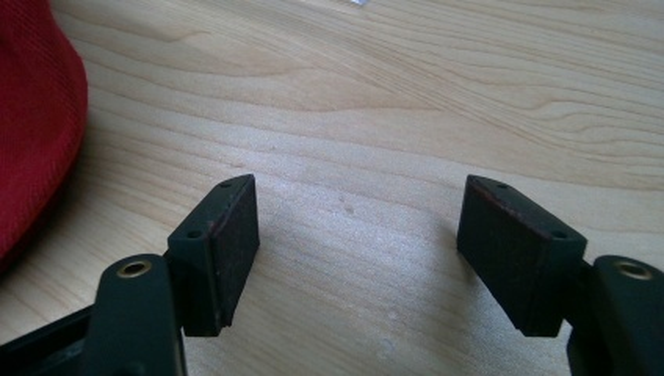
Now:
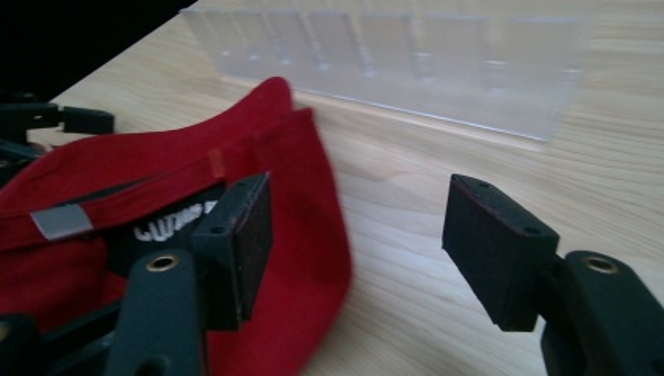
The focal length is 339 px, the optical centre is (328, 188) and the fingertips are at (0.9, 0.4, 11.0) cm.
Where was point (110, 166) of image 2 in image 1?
out of view
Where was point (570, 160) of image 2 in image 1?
[382, 24]
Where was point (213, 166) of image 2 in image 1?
out of view
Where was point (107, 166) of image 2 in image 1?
out of view
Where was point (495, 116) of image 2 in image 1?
out of view
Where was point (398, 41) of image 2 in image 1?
out of view
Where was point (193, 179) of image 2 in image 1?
out of view
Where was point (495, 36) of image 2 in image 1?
out of view
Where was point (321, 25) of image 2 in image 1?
out of view
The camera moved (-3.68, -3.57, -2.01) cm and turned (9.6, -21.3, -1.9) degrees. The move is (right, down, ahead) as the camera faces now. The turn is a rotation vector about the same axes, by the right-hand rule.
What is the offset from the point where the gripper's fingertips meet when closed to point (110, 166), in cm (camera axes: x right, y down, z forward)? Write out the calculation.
Same point in image 1: out of view, so can't triangulate
Depth ≈ 23.7 cm
Right of the camera ≈ -15.4 cm
Down from the camera ≈ -1.5 cm
Offset = (right, down, depth) - fingertips = (-15.4, -1.5, 23.7) - (0.9, 0.4, 11.0) = (-16.3, -1.9, 12.7) cm
Is that point where the fingertips would close? no
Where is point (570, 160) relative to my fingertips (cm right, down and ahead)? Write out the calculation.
Same point in image 1: (382, 24)
Lens distortion: small
With the camera's turn undone = (382, 24) rotated by (-9.6, 21.3, 1.9) degrees = (523, 77)
Shift in y = 77 - 160 = -83 px
Pixels from centre = 77 - 188 = -111 px
Depth = (focal length · move down - pixels from centre · move ahead) / shift = (339 · (-3.57) - (-111) · (-2.01)) / (-83) = (-1210.23 - 223.11) / (-83) = -1433.34 / (-83) = 17.3 cm
Right of the camera ≈ 12.6 cm
Down from the camera ≈ -1.4 cm
Offset = (right, down, depth) - fingertips = (12.6, -1.4, 17.3) - (0.9, 0.4, 11.0) = (11.7, -1.8, 6.3) cm
Is that point where the fingertips would close? no
